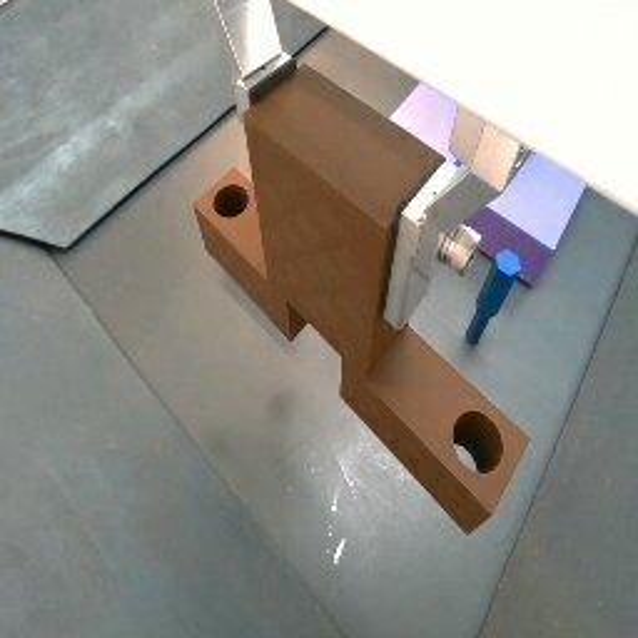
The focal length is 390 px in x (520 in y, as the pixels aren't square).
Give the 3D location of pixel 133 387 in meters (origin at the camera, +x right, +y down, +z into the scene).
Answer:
(-0.179, 0.052, 0.388)

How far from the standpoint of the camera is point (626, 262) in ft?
1.539

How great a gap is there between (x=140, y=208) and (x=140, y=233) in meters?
0.034

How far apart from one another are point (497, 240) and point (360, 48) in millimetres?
377

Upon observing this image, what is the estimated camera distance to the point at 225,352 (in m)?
0.427

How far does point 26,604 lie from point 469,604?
1.046 ft

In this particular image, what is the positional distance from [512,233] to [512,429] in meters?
0.336

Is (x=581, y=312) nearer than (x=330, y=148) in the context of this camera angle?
No

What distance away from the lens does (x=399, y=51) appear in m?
0.075

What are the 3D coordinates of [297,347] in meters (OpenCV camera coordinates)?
(-0.016, 0.024, 0.428)

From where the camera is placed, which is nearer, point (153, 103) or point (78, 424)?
point (78, 424)

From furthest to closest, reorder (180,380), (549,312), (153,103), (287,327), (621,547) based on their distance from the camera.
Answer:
(153,103) > (549,312) > (180,380) > (621,547) > (287,327)

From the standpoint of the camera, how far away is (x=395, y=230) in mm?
106

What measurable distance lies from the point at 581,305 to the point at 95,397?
52.2cm

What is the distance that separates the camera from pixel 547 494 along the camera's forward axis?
0.347m

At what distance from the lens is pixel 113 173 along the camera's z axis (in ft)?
1.677

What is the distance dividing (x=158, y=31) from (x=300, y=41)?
0.233 meters

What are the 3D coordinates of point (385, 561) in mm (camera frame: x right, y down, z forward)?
(64, 160, 339)

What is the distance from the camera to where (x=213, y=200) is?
20.4 cm

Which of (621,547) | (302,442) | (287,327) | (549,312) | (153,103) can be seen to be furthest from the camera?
(153,103)

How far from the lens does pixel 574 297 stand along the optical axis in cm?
44.9

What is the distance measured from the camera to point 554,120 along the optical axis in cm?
6.1

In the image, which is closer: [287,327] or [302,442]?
[287,327]
